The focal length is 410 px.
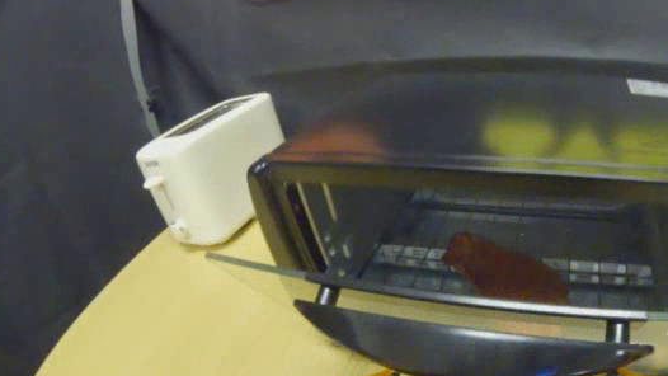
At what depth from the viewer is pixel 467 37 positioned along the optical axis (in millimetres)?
536

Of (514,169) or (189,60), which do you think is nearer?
(514,169)

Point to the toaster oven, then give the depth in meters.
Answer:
[546,244], 0.329 meters

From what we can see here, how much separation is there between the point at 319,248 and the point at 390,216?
12.0cm

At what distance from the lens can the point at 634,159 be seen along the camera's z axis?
158 millimetres

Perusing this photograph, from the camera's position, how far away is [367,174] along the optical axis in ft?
0.713

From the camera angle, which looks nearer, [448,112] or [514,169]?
[514,169]

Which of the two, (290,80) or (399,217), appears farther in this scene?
(290,80)

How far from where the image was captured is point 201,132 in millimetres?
502

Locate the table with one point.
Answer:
(189, 367)

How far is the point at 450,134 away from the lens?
0.770 ft

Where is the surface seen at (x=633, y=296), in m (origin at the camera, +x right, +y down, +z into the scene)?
(0.215, 0.094, 0.232)

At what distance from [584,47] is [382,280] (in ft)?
1.449

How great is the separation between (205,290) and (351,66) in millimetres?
434

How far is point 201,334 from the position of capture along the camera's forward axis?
40.9cm

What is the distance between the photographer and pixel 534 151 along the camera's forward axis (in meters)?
0.188

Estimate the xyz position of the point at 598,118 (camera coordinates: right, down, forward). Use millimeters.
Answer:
(162, -55, 216)

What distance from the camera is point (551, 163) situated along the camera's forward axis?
0.173 meters

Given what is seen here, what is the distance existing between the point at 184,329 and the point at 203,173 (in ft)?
0.702
